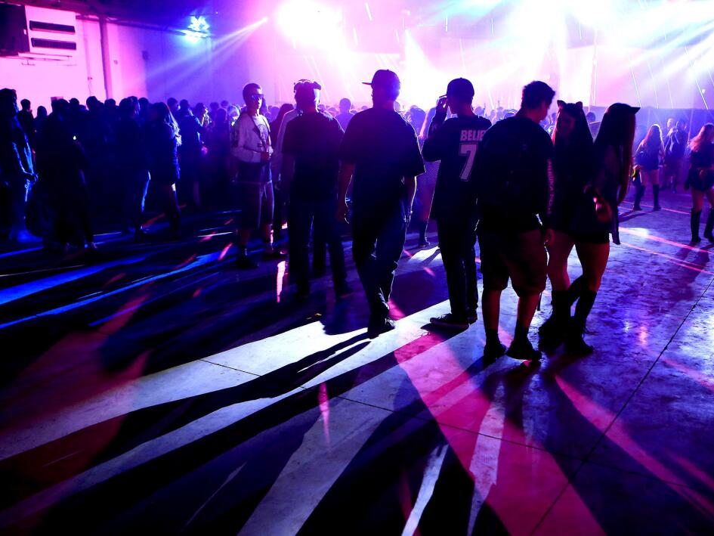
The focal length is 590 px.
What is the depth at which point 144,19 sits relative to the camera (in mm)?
18683

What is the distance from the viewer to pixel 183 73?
2070 cm

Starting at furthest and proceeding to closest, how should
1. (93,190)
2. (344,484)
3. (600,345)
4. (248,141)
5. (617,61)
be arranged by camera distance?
(617,61) → (93,190) → (248,141) → (600,345) → (344,484)

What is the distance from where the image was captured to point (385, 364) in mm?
4453

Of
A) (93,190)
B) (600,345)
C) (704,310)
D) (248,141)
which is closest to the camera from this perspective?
(600,345)

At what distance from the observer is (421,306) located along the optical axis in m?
5.90

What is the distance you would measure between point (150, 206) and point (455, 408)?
33.0ft

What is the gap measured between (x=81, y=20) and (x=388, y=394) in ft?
57.0

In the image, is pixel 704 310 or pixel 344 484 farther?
pixel 704 310

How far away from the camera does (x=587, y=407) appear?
377cm

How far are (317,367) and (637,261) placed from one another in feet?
17.4

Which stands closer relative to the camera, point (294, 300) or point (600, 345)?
point (600, 345)

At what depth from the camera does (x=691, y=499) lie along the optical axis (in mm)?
2823

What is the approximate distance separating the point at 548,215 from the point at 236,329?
9.18ft

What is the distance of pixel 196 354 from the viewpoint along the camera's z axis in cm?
466

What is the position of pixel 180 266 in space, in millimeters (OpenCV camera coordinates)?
(-2241, -19, 7467)

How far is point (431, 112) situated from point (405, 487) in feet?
25.0

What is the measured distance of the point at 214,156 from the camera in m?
12.9

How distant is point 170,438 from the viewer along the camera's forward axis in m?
3.39

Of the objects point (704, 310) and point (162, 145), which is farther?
point (162, 145)

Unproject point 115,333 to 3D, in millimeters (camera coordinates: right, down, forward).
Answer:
(-2115, 569, 5131)

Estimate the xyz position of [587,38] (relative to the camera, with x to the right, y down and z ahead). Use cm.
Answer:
(962, -956, 2451)

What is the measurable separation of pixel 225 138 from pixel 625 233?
7.83 meters
